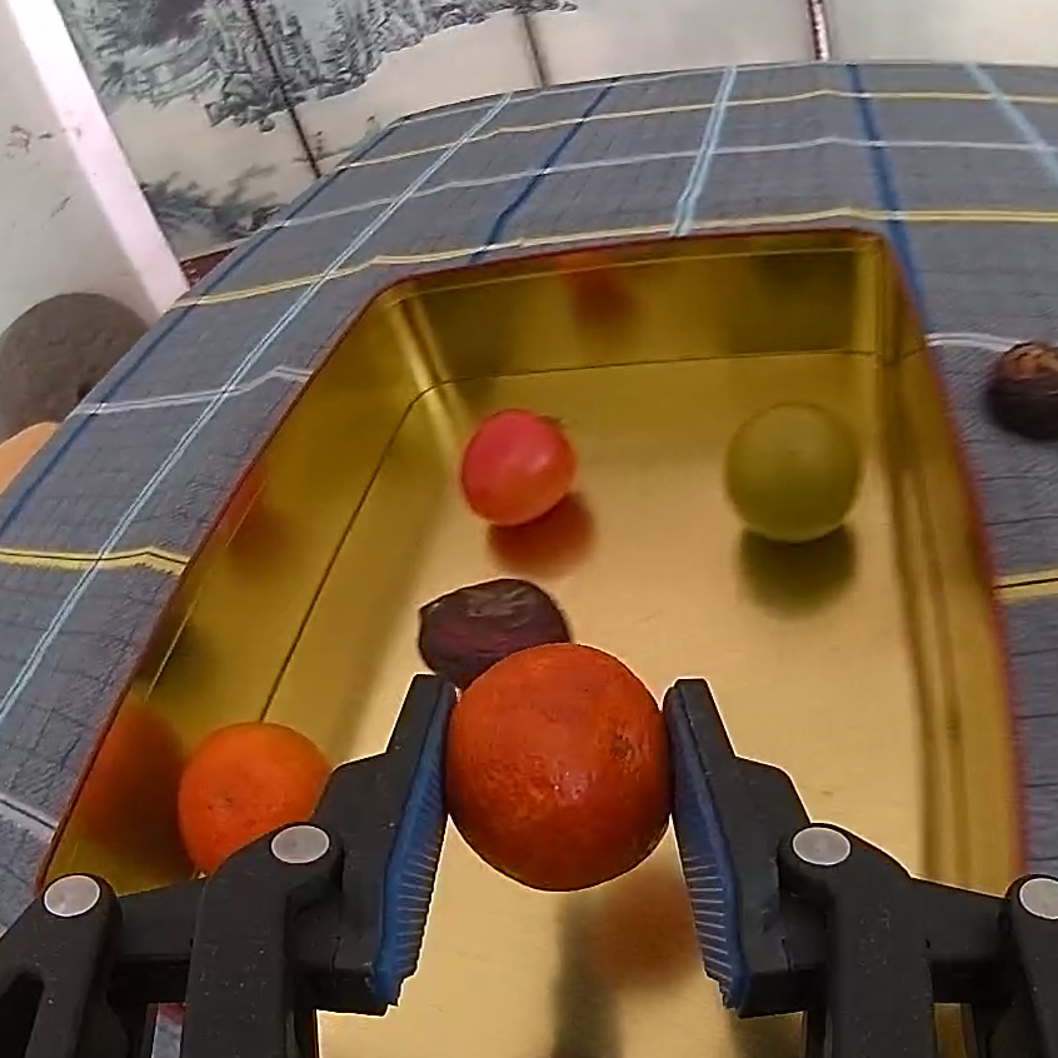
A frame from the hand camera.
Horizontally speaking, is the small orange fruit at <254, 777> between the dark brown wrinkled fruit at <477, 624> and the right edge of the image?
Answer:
no
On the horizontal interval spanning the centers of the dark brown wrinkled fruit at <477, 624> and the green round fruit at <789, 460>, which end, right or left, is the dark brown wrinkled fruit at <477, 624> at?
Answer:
left
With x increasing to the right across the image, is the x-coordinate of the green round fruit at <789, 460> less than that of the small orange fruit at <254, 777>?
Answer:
no
